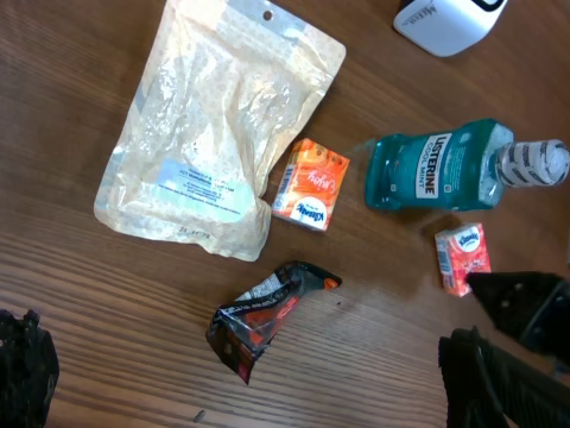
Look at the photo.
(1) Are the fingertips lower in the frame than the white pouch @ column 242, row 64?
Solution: Yes.
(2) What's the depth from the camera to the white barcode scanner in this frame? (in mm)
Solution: It's 387mm away.
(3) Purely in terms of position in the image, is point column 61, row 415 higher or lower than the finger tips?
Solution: Point column 61, row 415 is lower in the image.
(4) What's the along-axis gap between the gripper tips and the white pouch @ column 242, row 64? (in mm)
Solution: Around 270mm forward.
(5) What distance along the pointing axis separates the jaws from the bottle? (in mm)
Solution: It's 226mm.
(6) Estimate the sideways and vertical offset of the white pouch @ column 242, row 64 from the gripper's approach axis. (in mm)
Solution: It's 8mm left and 43mm up in the gripper's frame.
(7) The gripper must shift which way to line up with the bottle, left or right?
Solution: Right, judging by the image.
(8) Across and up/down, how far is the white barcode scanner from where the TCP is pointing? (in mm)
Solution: Approximately 195mm right and 75mm up.
